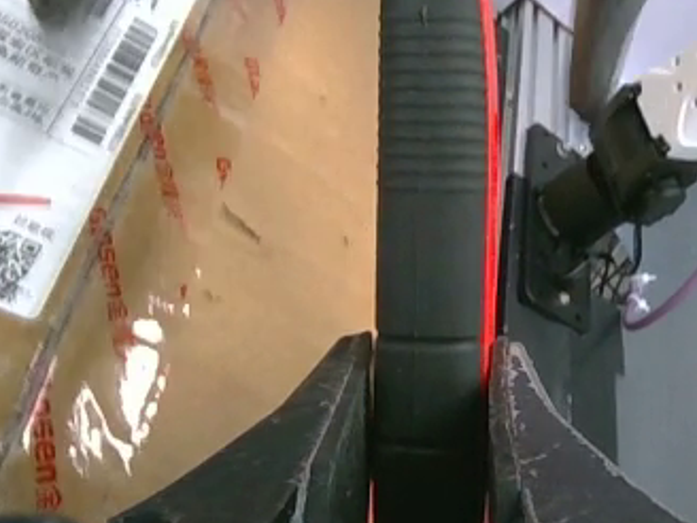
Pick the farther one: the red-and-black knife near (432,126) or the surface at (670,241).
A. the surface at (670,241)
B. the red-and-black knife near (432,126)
A
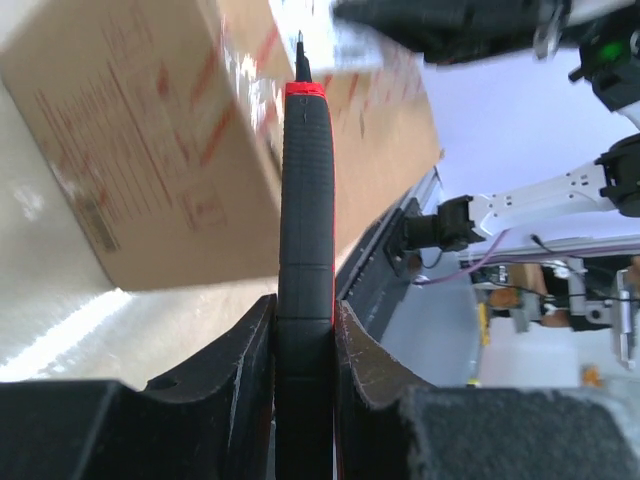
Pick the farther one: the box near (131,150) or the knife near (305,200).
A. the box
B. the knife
A
